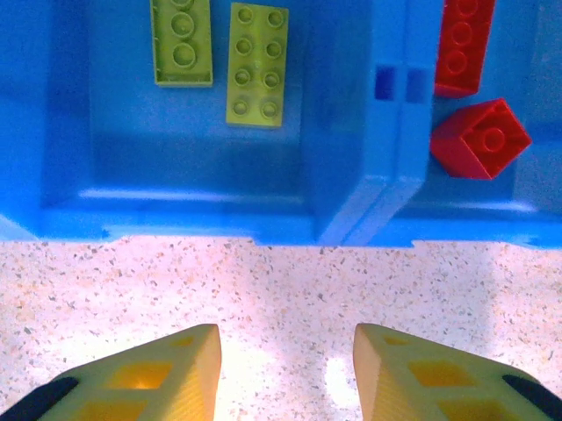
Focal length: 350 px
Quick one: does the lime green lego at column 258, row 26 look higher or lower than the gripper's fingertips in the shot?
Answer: The lime green lego at column 258, row 26 is higher in the shot.
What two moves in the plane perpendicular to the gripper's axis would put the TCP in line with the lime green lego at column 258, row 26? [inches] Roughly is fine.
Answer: The sideways and vertical offset from the gripper's axis to the lime green lego at column 258, row 26 is 1 inch left and 3 inches up.
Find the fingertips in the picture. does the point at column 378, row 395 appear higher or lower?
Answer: The point at column 378, row 395 is lower in the picture.
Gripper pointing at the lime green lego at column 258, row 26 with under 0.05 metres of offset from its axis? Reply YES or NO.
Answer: NO
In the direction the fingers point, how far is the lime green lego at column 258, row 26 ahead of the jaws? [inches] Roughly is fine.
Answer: Along where the gripper points, the separation between its tips and the lime green lego at column 258, row 26 is 6 inches.
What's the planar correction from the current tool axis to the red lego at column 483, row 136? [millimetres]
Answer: Aligning the claw with the red lego at column 483, row 136 in the end effector's frame takes 107 millimetres right and 28 millimetres up.
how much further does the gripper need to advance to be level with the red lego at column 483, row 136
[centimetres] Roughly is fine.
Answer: To be level with the red lego at column 483, row 136, the gripper must still advance 12 centimetres.
